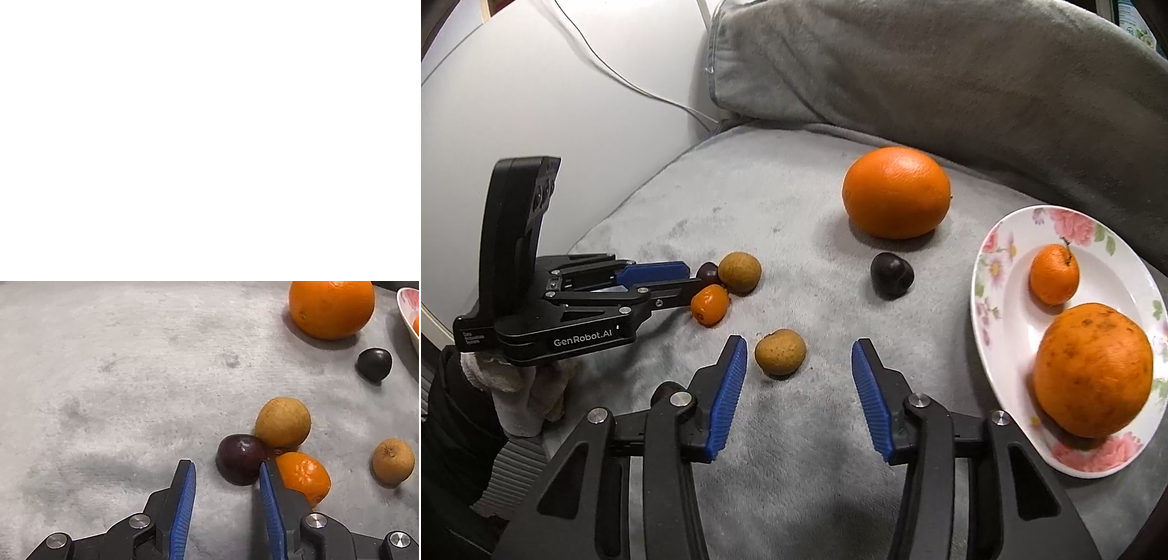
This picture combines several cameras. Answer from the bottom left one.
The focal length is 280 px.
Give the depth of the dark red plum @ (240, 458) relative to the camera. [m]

0.123 metres

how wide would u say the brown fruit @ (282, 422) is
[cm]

2.7 centimetres

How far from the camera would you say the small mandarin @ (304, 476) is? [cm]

11.6 centimetres

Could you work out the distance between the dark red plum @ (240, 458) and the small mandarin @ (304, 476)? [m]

0.030 metres

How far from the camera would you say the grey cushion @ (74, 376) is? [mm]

147 millimetres

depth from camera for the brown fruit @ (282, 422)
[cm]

13.0 centimetres

